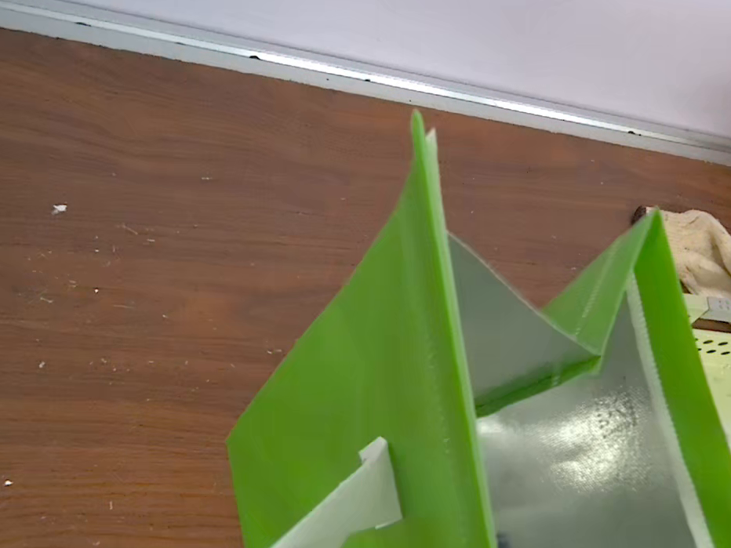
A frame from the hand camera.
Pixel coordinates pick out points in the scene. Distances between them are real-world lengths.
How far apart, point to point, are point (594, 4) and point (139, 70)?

About 37.1 cm

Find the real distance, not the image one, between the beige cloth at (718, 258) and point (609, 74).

About 19.5 cm

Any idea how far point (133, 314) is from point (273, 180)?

About 13.9 cm

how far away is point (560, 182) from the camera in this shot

About 49.4 cm

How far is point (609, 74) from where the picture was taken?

About 49.8 cm

